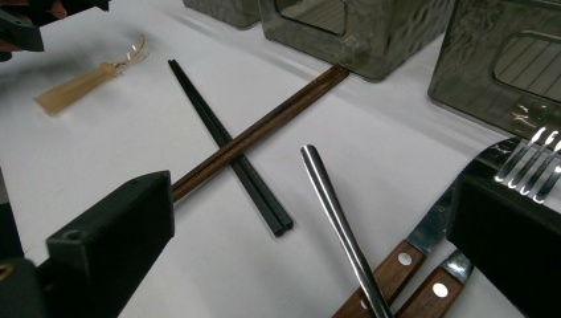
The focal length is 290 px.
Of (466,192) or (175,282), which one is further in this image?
(175,282)

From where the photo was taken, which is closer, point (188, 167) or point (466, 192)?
point (466, 192)

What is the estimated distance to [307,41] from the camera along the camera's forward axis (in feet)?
0.867

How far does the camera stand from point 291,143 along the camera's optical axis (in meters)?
0.206

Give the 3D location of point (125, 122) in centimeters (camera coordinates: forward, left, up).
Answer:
(25.5, 13.8, 3.2)

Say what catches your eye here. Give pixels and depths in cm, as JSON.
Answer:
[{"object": "steel handle", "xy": [340, 224], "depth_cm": 15.9}]

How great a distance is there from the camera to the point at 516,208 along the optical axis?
6.7 cm

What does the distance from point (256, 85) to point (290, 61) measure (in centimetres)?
4.5

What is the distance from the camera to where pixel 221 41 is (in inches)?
12.83

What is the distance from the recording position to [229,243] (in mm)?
163

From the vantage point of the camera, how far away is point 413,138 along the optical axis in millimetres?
191

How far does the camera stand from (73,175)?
221 mm

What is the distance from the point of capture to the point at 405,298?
0.422 ft

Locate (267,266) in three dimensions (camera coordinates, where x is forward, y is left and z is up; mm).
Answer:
(151, 6, -57)

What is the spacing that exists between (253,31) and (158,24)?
151mm

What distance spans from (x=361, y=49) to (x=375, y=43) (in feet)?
0.042

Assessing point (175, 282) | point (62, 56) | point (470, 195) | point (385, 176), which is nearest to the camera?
point (470, 195)

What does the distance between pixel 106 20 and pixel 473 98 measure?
48.5 centimetres
